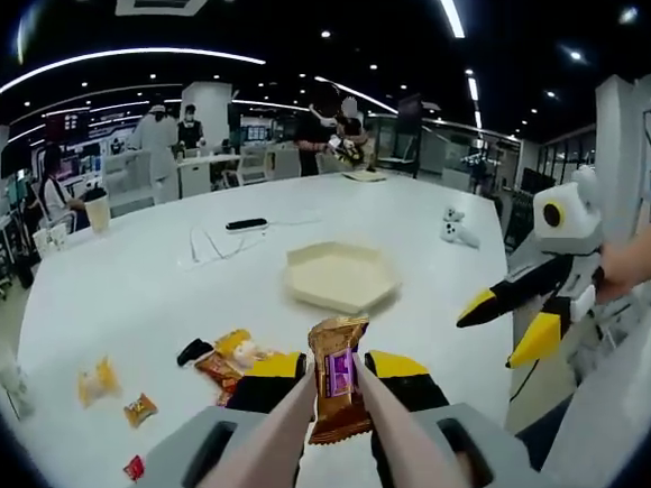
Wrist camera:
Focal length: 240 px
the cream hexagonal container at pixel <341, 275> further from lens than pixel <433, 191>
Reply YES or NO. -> NO
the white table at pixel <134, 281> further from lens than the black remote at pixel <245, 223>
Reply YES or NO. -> NO
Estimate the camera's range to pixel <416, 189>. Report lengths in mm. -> Somewhere near 1469 millimeters.
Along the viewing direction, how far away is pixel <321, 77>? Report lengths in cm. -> I'd estimate 449.0 centimeters.
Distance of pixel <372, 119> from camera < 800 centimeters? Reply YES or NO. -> YES
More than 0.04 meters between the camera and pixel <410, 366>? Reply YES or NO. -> YES
